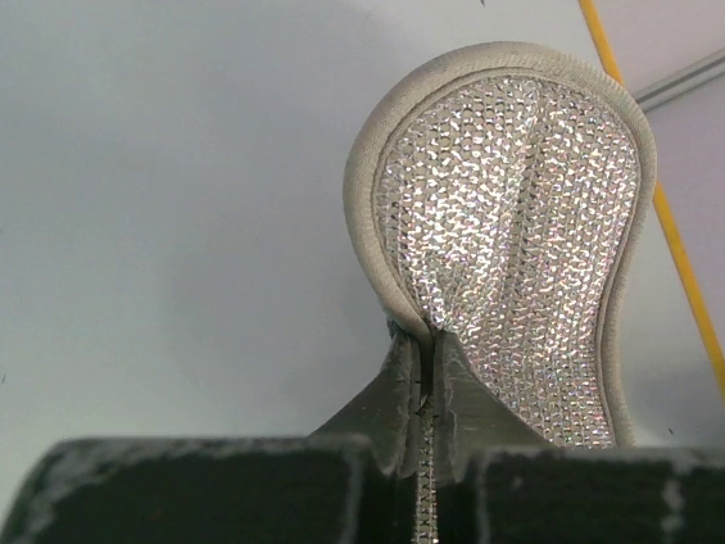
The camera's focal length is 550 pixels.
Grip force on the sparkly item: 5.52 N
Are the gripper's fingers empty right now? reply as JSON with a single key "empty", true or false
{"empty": false}
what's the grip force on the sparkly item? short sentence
The grip force on the sparkly item is 5.52 N.
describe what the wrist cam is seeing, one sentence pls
A dark two-fingered gripper is pinching a sparkly, silvery mesh-textured item with a beige fabric border, above a plain pale grey surface with a yellow-orange strip along one side.
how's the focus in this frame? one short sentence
The sparkly item is fairly sharp, but the near parts of the gripper are blurry.
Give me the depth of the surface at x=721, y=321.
29.0 in
